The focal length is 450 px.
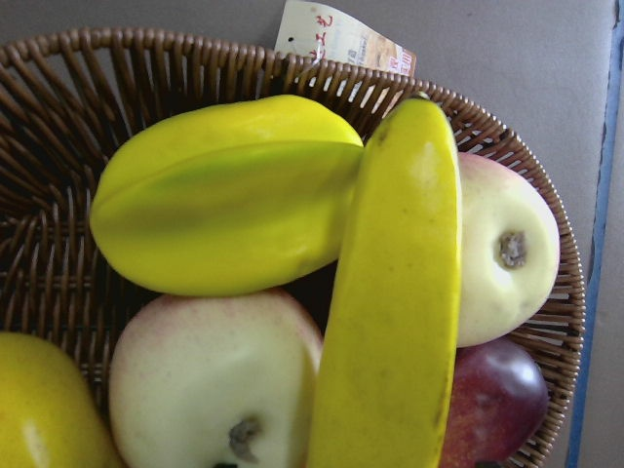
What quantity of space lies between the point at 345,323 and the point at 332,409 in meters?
0.025

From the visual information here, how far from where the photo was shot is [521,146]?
206 millimetres

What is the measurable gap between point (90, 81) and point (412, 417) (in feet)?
0.505

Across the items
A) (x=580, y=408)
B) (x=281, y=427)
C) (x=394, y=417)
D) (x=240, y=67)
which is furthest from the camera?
(x=580, y=408)

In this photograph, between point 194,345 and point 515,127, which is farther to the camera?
point 515,127

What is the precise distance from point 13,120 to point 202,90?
0.066 metres

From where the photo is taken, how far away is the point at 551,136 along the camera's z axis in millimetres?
267

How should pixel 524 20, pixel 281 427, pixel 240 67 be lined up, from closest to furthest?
pixel 281 427
pixel 240 67
pixel 524 20

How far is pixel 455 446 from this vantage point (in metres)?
0.185

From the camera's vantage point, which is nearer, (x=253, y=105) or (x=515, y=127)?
(x=253, y=105)

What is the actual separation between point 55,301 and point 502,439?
196 millimetres

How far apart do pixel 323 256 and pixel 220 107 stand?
0.064 metres

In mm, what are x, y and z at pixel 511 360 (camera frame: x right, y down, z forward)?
(87, 56, 198)

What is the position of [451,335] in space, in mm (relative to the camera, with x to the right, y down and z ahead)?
(39, 29, 126)

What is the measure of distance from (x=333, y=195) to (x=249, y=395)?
69 millimetres

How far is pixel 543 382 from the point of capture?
0.681ft

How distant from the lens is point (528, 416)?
196 millimetres

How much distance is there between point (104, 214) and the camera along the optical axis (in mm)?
140

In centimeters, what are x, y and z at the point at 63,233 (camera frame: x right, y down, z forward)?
(-10.2, 0.0, 18.4)

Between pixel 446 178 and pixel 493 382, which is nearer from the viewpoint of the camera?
pixel 446 178

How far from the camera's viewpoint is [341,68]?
176 millimetres

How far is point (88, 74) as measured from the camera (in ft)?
0.527

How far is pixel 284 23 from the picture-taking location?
20.9cm
